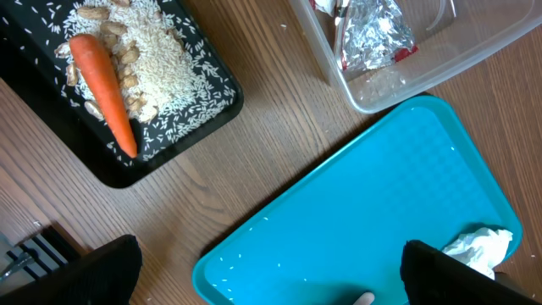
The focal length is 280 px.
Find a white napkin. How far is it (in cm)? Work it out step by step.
Position in the image: (478, 249)
Edges: (462, 234), (504, 257)
Span in pixels = sqrt((504 - 462)^2 + (257 - 234)^2) = 48 px
Physical span: about 6.6 cm
Distance from the camera = focal length * physical span / span in pixels = 280 * 6.6 / 48 = 38.5 cm
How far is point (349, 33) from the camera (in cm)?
27.4
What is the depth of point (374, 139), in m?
0.347
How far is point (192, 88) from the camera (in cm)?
30.9
